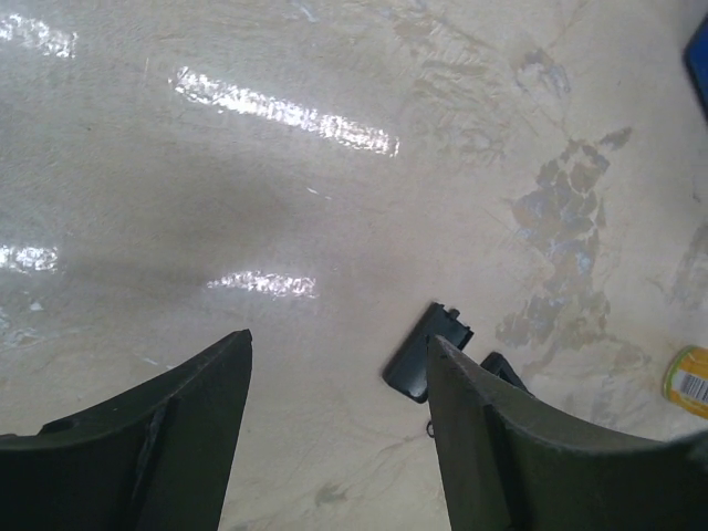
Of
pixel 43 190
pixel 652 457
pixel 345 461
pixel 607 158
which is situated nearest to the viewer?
pixel 652 457

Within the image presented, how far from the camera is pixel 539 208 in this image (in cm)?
27.8

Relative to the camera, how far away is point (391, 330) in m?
0.25

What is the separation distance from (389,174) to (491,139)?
0.225 feet

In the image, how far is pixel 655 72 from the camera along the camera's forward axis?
0.961ft

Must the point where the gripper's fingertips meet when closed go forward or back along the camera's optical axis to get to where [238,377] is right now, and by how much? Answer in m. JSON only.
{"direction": "back", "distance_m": 0.019}

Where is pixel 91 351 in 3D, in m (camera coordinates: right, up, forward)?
(-0.112, -0.034, 0.178)

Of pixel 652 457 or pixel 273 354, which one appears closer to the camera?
pixel 652 457

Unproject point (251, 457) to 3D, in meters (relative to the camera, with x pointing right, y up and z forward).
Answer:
(-0.059, -0.101, 0.230)

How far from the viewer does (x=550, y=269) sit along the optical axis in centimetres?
30.0

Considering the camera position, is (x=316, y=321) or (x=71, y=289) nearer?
(x=71, y=289)

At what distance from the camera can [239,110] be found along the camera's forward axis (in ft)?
0.58

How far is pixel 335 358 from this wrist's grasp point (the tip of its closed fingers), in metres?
0.09

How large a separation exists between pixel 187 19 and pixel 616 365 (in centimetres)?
40.8

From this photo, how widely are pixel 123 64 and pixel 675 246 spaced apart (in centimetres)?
42.1

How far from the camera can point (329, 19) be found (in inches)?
7.26

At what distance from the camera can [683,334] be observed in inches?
16.68

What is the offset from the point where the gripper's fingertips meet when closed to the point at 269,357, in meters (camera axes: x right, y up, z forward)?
(-0.038, -0.020, 0.069)

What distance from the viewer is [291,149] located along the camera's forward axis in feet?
0.63

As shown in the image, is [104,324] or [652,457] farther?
[104,324]

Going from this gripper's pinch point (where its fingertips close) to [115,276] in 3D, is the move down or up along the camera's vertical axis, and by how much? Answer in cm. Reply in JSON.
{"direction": "up", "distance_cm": 2.2}

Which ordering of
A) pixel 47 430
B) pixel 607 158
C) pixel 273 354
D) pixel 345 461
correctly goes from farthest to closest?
1. pixel 607 158
2. pixel 345 461
3. pixel 273 354
4. pixel 47 430

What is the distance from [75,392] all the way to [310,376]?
107mm

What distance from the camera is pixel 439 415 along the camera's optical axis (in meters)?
0.12

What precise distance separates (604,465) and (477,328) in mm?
245

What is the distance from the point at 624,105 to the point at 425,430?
257 millimetres

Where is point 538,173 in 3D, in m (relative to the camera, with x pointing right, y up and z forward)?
(0.111, 0.060, 0.268)
